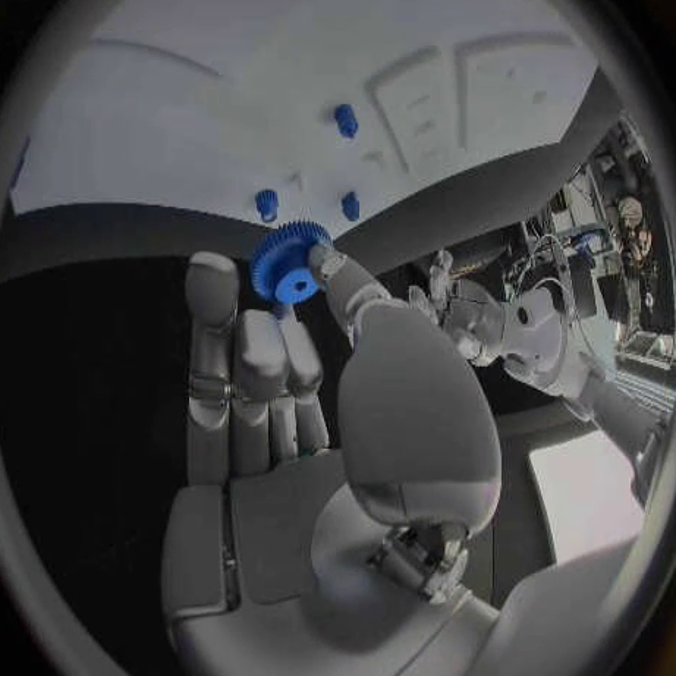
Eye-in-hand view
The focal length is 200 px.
Input: How far back from the lens is the surface at (428, 135) (mm)? Format: JSON
Output: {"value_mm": 129}
Input: What depth does the camera see the surface at (222, 151) at (mm)? Format: JSON
Output: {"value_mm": 101}
Input: Estimate the distance between the camera and the surface at (291, 217). I need it in mm. Format: JSON
Output: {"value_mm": 216}
